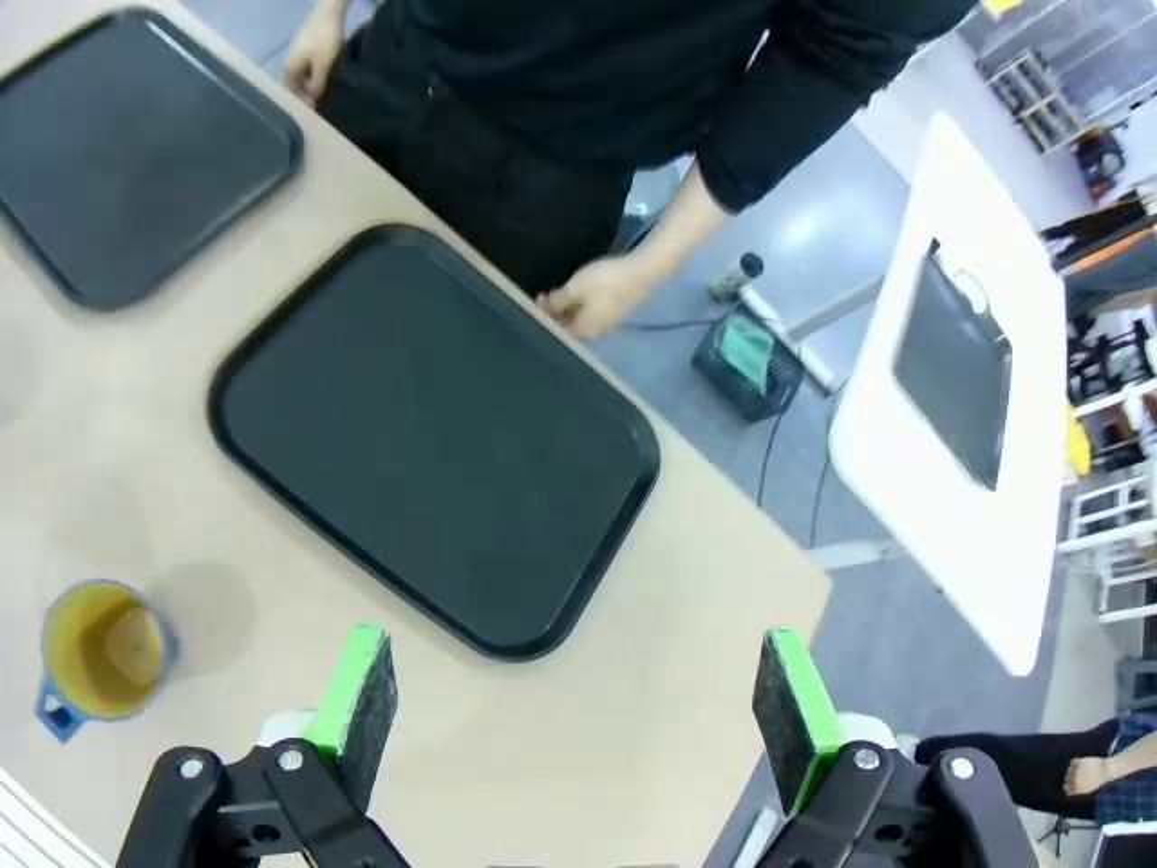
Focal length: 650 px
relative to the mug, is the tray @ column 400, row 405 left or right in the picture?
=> right
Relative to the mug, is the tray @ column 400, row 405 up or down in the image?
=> up
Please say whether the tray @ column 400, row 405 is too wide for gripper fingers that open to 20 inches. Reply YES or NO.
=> NO
